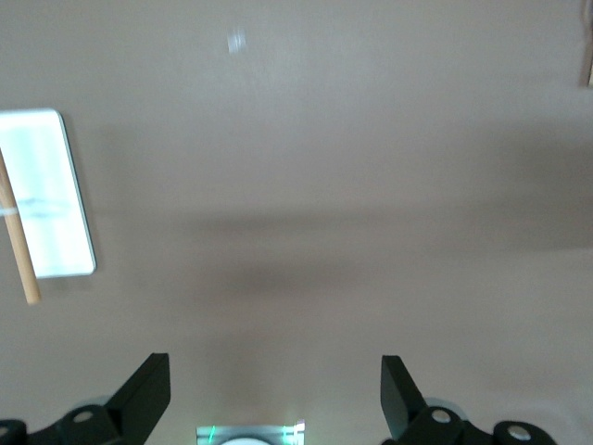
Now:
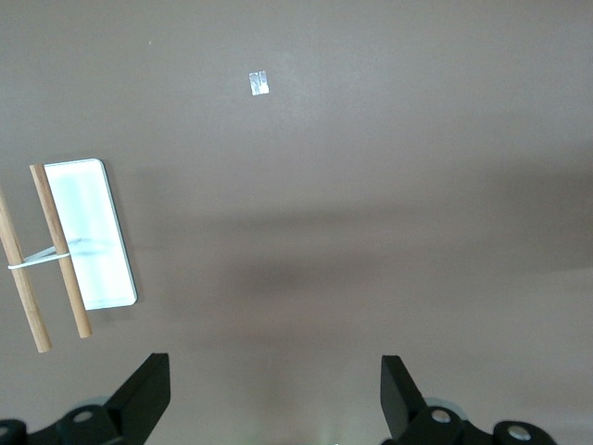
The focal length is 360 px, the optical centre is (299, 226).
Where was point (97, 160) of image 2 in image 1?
[54, 112]
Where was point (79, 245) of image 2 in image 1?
[31, 205]
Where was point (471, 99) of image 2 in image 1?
[455, 74]
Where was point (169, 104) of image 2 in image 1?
[137, 55]
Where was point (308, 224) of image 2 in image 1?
[282, 195]
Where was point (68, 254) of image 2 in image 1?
[15, 211]
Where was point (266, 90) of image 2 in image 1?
[244, 48]
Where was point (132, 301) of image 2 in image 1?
[91, 270]
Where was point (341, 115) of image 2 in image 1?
[322, 81]
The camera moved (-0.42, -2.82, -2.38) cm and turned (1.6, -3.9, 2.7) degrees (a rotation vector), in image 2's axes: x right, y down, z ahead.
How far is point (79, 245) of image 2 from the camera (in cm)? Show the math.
Match in image 1: (31, 205)
Lens distortion: small
With the camera's turn undone = (31, 205) rotated by (-1.6, 3.9, -2.7) degrees = (67, 227)
Disparity in y = 227 − 245 = -18 px
Pixels from centre = 227 − 226 = 1 px
Depth = (focal length × move down − pixels from centre × move ahead) / disparity = (360 × (-2.82) − 1 × (-2.38)) / (-18) = (-1015.2 − (-2.38)) / (-18) = -1012.82 / (-18) = 56.3 cm
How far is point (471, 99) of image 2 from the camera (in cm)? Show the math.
Match in image 1: (455, 74)
Lens distortion: small
With the camera's turn undone = (455, 74) rotated by (-1.6, 3.9, -2.7) degrees = (476, 73)
Disparity in y = 73 − 99 = -26 px
Pixels from centre = 73 − 226 = -153 px
Depth = (focal length × move down − pixels from centre × move ahead) / disparity = (360 × (-2.82) − (-153) × (-2.38)) / (-26) = (-1015.2 − 364.14) / (-26) = -1379.34 / (-26) = 53.1 cm
